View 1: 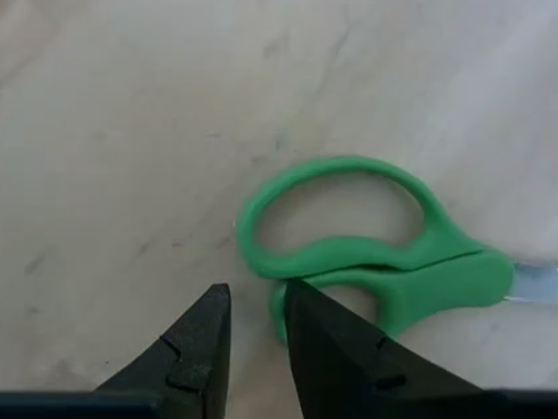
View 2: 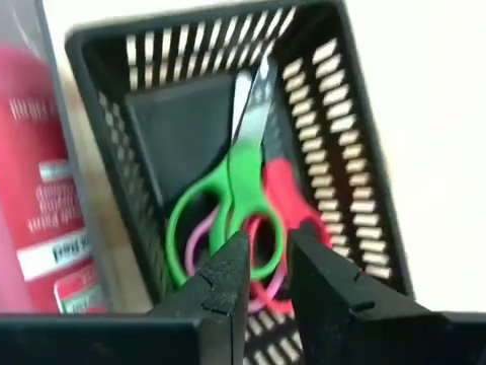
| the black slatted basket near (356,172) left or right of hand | right |
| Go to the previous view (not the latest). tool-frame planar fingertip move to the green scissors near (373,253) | 2.9 centimeters to the right / 1.1 centimeters up |
